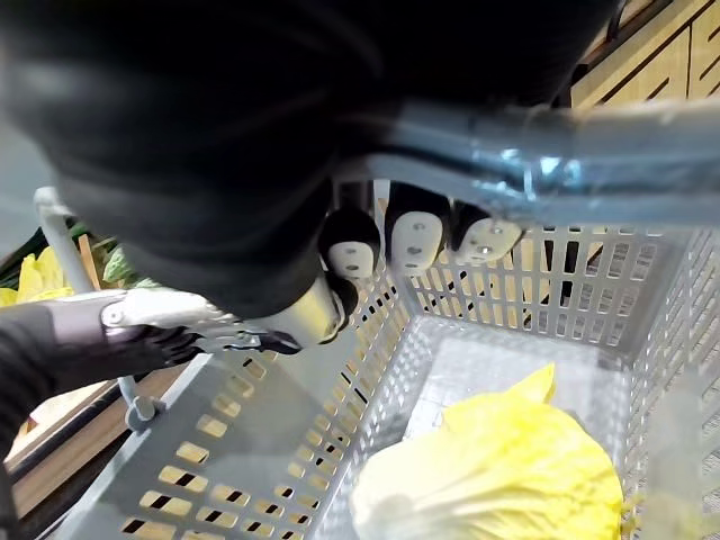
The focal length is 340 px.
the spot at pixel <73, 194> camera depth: 2 inches
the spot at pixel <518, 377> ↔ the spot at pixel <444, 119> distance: 13 inches
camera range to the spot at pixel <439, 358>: 15 inches
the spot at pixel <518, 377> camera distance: 13 inches
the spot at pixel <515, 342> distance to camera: 14 inches
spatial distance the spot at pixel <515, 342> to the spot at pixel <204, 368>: 12 inches
